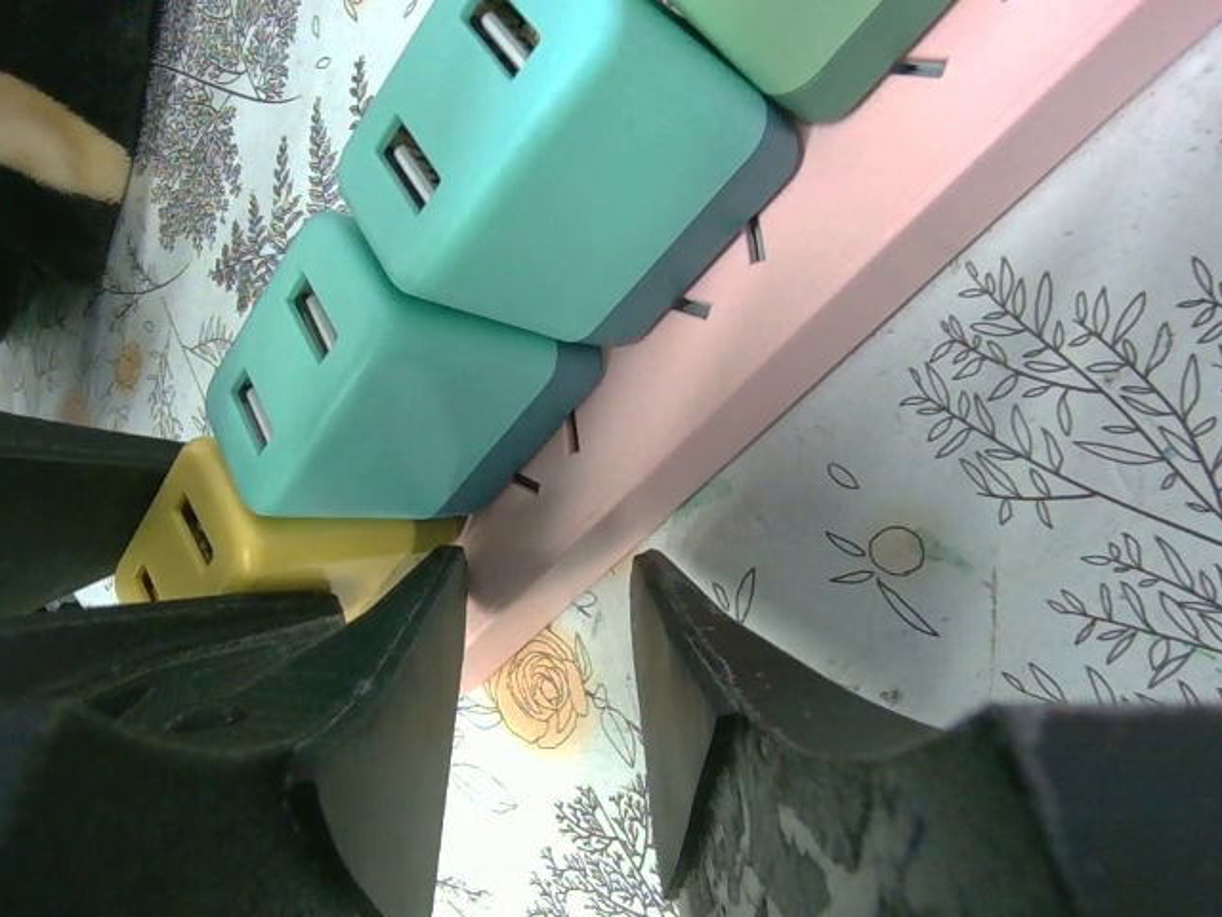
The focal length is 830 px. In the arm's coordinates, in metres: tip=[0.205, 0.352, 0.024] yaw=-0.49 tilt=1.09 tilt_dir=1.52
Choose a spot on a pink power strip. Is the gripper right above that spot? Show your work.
Pink power strip: pixel (948, 144)
Going straight down, the gripper lands at: (549, 569)
Error right in the image ≈ 0.071 m
Error up in the image ≈ 0.055 m
Image right, in the arm's axes = (cos(yaw), sin(yaw)) = (cos(-0.49), sin(-0.49)) = (0.882, -0.471)
Image up, in the arm's axes = (-sin(yaw), cos(yaw)) = (0.471, 0.882)
Move = error right * image right + error up * image up = 0.071 * (0.882, -0.471) + 0.055 * (0.471, 0.882) = (0.089, 0.015) m
Target = tip + move = (0.205, 0.352) + (0.089, 0.015) = (0.294, 0.367) m
Distance to move = sqrt(0.089^2 + 0.015^2) = 0.090 m
Lined up (within 0.02 m)? 0.090 >= 0.02, so no
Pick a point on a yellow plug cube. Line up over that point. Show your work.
Yellow plug cube: pixel (210, 549)
Going straight down, the gripper lands at: (549, 569)
Error right in the image ≈ -0.026 m
Error up in the image ≈ 0.004 m
Image right, in the arm's axes = (cos(yaw), sin(yaw)) = (cos(-0.49), sin(-0.49)) = (0.882, -0.471)
Image up, in the arm's axes = (-sin(yaw), cos(yaw)) = (0.471, 0.882)
Move = error right * image right + error up * image up = -0.026 * (0.882, -0.471) + 0.004 * (0.471, 0.882) = (-0.021, 0.016) m
Target = tip + move = (0.205, 0.352) + (-0.021, 0.016) = (0.184, 0.368) m
Distance to move = sqrt((-0.021)^2 + 0.016^2) = 0.026 m
Already lined up (within 0.02 m)? 0.026 >= 0.02, so no
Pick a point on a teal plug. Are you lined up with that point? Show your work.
Teal plug: pixel (392, 400)
Going straight down, the gripper lands at: (549, 569)
Error right in the image ≈ 0.013 m (measured parallel to the ground, though from here the point appears left of the landing spot)
Error up in the image ≈ 0.025 m
Image right, in the arm's axes = (cos(yaw), sin(yaw)) = (cos(-0.49), sin(-0.49)) = (0.882, -0.471)
Image up, in the arm's axes = (-sin(yaw), cos(yaw)) = (0.471, 0.882)
Move = error right * image right + error up * image up = 0.013 * (0.882, -0.471) + 0.025 * (0.471, 0.882) = (0.023, 0.016) m
Target = tip + move = (0.205, 0.352) + (0.023, 0.016) = (0.228, 0.368) m
Distance to move = sqrt(0.023^2 + 0.016^2) = 0.028 m
Lined up (within 0.02 m)? 0.028 >= 0.02, so no
